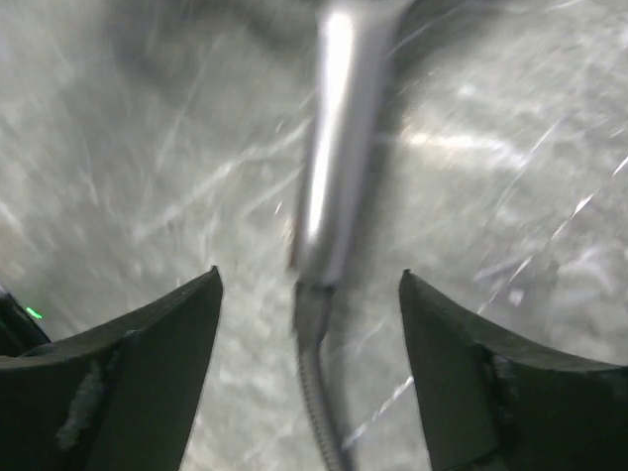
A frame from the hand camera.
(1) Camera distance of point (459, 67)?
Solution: 20 centimetres.
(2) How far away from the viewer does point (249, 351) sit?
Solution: 25 centimetres.
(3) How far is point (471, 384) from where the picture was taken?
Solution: 7 centimetres.
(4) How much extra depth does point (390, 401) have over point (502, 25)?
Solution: 3 centimetres.
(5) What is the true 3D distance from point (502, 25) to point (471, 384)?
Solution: 19 centimetres.
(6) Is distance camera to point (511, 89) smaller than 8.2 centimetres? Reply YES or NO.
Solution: NO.
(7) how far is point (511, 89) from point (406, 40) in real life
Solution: 6 centimetres.
